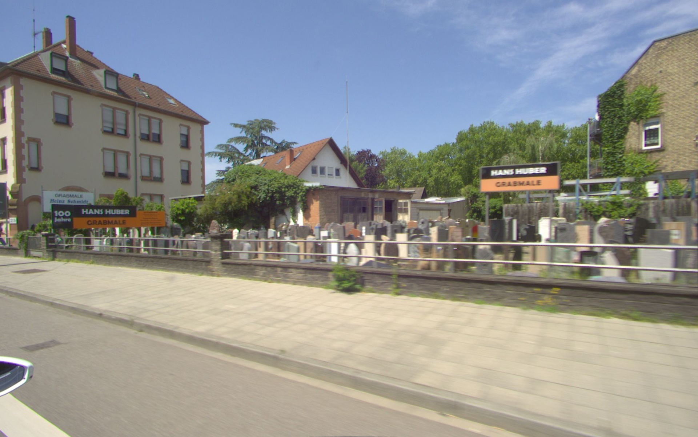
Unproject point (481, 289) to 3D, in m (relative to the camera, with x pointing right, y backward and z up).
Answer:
(2.11, -5.70, -0.99)

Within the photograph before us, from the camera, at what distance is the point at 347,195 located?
77.9 feet

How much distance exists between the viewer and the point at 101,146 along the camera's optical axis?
28.3m

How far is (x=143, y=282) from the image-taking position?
28.3ft

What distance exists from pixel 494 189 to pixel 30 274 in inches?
588

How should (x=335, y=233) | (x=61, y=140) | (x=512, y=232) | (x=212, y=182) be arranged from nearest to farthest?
(x=335, y=233) → (x=512, y=232) → (x=61, y=140) → (x=212, y=182)

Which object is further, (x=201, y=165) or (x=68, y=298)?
(x=201, y=165)

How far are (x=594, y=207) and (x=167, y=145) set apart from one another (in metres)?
33.4

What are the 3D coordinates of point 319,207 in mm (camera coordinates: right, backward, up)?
(-1910, -22308, 1063)

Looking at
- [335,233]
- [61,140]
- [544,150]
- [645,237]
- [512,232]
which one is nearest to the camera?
[645,237]

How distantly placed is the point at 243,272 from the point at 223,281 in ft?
1.63

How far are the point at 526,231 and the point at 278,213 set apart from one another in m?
14.6

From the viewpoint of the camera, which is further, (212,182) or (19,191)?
(212,182)

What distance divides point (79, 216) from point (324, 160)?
3232 cm

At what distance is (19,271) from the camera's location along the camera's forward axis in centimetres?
1140

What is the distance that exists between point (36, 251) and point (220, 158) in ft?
220

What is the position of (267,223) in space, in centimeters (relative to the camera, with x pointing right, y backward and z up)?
(-545, -2363, 9)

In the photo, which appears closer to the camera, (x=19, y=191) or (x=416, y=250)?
(x=416, y=250)

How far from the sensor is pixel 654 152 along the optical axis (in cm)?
2290

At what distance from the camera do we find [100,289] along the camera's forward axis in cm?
791

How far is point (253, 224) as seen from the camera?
23.2 m

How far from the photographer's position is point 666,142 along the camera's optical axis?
73.7 ft

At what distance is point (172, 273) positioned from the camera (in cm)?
983
